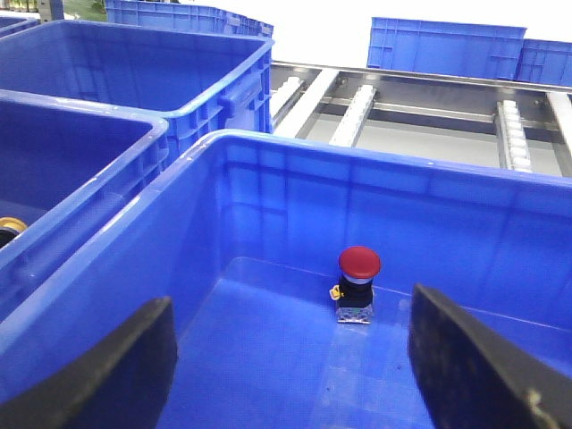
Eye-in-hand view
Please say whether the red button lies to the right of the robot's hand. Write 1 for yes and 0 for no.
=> 1
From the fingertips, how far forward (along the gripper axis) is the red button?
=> Roughly 24.8 centimeters
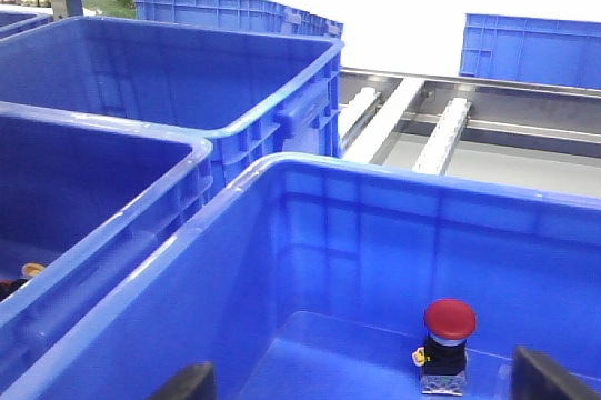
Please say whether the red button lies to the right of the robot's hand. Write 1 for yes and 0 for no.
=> 1
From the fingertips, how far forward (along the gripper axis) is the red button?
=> Roughly 24.6 centimeters
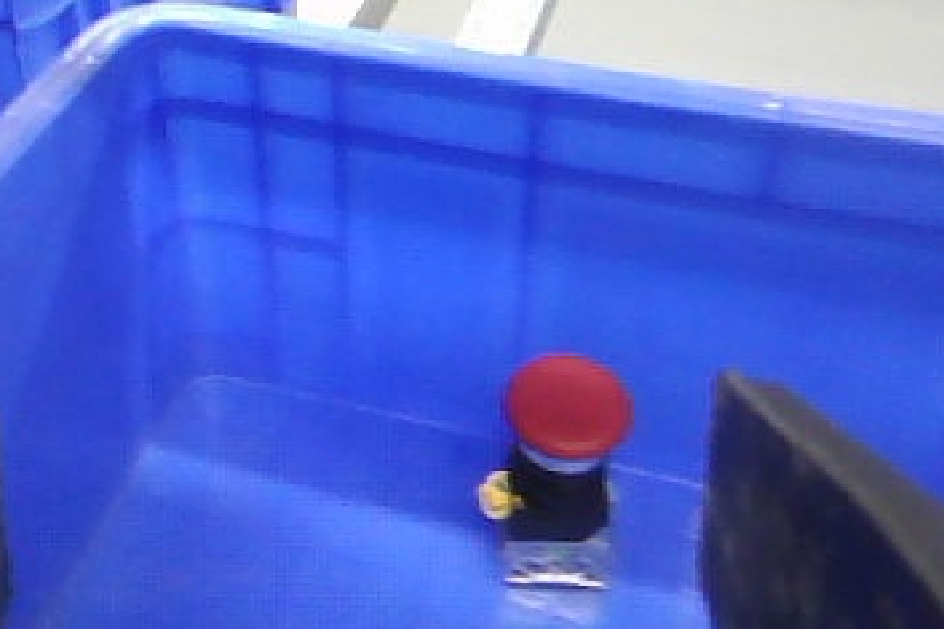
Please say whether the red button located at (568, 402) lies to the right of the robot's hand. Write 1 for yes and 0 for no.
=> 1
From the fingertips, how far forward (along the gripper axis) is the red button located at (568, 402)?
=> Roughly 23.6 centimeters
